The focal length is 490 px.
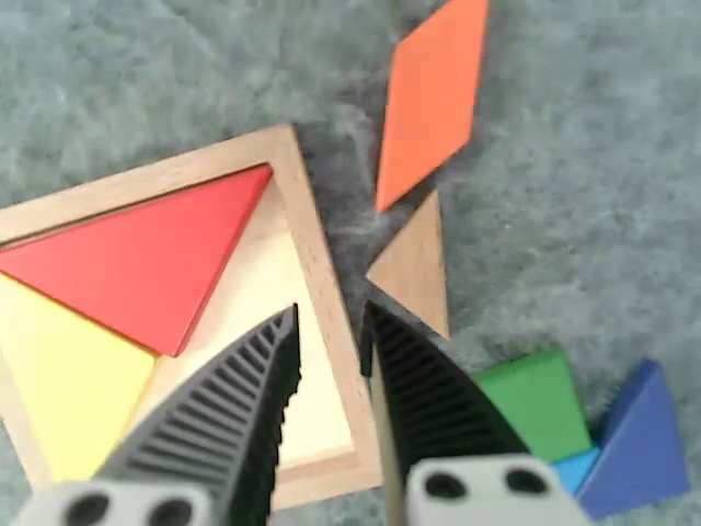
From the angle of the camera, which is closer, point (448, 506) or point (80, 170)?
point (448, 506)

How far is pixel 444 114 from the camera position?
5.80 inches

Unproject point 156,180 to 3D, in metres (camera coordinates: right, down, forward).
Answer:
(-0.060, -0.026, 0.153)

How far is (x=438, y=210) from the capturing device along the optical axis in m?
0.159

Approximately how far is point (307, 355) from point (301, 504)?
57 millimetres

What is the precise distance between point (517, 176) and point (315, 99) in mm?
69

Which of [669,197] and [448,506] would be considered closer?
[448,506]

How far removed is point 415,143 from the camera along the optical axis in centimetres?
15.1

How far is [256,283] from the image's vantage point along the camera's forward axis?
0.165 meters

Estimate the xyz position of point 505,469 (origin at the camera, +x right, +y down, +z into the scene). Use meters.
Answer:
(0.024, 0.031, 0.076)

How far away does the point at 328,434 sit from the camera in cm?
17.3

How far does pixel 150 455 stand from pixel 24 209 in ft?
0.369

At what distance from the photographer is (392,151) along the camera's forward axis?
0.153 metres

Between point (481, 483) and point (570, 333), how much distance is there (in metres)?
0.109

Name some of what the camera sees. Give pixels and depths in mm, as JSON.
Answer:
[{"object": "square wooden tray", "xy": [310, 235], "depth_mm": 154}]

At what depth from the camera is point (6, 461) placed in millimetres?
178

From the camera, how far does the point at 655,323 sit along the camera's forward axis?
0.166m
